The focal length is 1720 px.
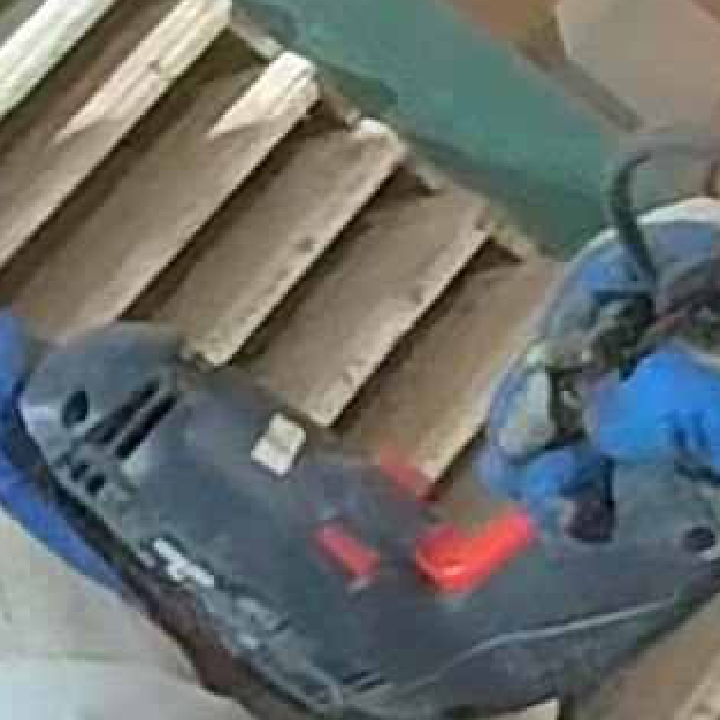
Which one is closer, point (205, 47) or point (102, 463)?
point (102, 463)

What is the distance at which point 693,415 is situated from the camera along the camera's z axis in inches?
14.98

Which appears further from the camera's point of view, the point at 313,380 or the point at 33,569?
the point at 313,380

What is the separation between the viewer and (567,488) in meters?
0.42

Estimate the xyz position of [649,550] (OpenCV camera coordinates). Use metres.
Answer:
(0.068, 0.045, 0.426)

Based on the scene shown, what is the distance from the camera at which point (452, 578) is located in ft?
1.52

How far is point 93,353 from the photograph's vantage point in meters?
0.49

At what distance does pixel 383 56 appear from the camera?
0.65m

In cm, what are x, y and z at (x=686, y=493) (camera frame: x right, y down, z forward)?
(7.5, 3.0, 41.3)

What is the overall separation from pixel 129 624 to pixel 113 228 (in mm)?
195

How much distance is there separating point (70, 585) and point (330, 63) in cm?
26.1

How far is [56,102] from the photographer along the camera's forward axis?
629 mm

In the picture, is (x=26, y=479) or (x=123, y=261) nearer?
(x=26, y=479)

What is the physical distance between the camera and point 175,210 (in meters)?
0.62

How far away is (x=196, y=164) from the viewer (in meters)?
0.63

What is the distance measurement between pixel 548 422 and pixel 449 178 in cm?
23.1

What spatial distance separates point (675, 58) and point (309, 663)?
0.997 ft

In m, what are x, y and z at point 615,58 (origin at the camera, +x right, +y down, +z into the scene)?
(0.098, -0.116, 0.667)

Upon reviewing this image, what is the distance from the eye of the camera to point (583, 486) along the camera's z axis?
42.1 centimetres

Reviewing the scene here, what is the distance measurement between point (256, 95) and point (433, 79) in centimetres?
6.8

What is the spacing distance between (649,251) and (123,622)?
17.7cm
